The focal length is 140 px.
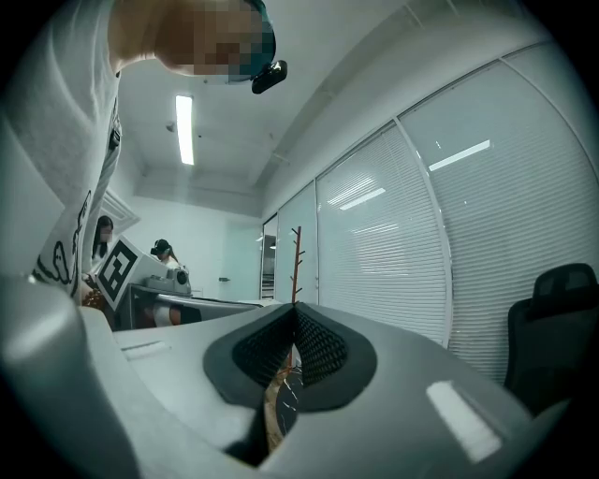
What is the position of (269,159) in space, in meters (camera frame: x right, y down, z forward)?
(-0.610, -1.565, 2.606)

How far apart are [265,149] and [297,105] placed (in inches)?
40.87

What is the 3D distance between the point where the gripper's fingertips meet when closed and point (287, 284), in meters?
1.981

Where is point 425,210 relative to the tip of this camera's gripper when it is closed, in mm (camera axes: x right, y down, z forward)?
(766, -211, 574)

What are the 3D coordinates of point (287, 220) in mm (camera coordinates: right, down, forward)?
(-187, -272, 2254)

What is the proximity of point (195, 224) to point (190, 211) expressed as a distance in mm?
318

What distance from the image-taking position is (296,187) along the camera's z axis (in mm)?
2128

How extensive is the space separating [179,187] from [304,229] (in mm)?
3254

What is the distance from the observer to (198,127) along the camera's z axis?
1.764 m

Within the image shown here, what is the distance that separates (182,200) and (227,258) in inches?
69.49

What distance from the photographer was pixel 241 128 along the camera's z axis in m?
1.958

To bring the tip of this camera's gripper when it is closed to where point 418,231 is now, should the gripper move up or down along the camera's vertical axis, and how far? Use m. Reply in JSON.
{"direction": "up", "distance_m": 0.088}

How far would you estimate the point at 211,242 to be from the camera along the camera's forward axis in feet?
9.376

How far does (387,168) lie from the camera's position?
913 mm

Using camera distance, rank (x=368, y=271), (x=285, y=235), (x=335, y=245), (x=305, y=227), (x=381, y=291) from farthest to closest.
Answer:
(x=285, y=235), (x=305, y=227), (x=335, y=245), (x=368, y=271), (x=381, y=291)

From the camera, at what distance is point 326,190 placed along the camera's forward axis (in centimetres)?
152.1

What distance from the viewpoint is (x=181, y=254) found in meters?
2.498

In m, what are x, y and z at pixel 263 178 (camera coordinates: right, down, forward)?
(-0.928, -1.525, 3.440)

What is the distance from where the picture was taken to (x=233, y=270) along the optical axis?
116.46 inches

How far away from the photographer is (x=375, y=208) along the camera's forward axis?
39.15 inches

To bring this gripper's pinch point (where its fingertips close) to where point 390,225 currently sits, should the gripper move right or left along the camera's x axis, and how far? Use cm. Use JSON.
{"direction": "right", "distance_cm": 63.9}

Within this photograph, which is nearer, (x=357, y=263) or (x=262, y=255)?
(x=357, y=263)

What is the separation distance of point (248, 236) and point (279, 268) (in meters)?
1.465

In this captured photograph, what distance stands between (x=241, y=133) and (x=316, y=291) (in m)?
2.747

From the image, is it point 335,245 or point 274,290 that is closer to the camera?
point 335,245

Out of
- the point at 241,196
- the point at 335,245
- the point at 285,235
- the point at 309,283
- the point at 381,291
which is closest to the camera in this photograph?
the point at 381,291
